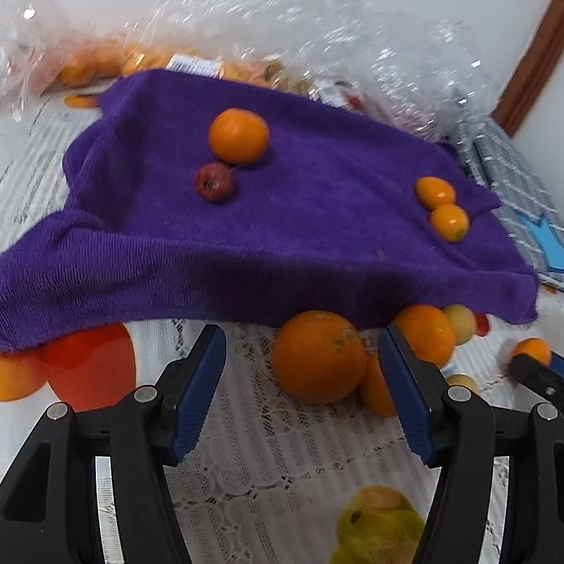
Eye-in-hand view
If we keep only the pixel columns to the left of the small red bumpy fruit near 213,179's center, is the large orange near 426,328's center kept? no
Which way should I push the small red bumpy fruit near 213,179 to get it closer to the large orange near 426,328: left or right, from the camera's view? right
